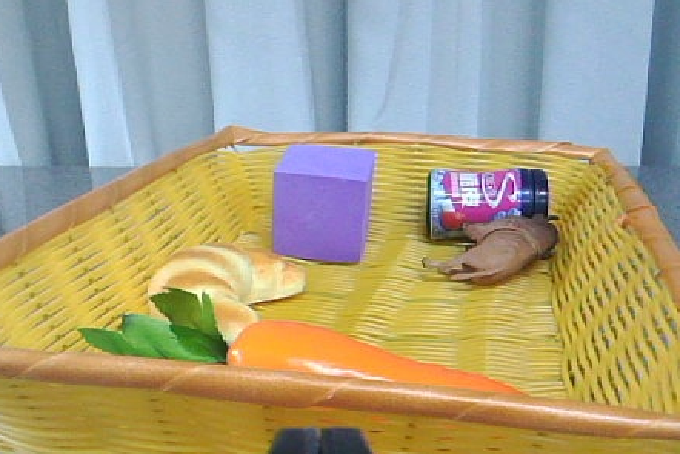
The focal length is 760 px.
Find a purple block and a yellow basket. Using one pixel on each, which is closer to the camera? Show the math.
Purple block: at (320, 213), depth ≈ 47.8 cm
Yellow basket: at (611, 333), depth ≈ 33.2 cm
Compare the depths: 33.2 < 47.8
Answer: yellow basket
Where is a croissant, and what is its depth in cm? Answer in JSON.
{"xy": [239, 277], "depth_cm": 40.3}
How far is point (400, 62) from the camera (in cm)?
70.1
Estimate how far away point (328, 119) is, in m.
0.757
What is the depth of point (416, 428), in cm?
21.9
